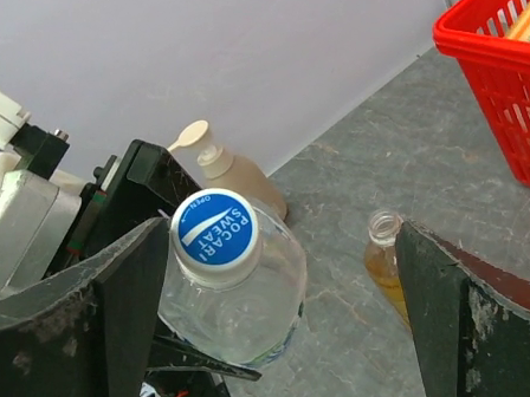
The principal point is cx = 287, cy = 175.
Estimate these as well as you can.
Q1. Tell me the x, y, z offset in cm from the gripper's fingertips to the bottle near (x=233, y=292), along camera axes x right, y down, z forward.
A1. (-1.9, 2.7, 2.8)

